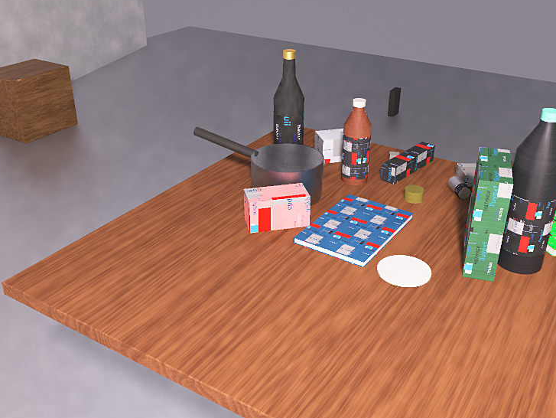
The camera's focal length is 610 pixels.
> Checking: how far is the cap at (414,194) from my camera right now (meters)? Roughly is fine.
1.4
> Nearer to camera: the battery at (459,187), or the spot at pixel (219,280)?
spot at pixel (219,280)
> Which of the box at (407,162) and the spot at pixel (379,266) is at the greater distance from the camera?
box at (407,162)
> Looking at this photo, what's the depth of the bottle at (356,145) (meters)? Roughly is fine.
1.5
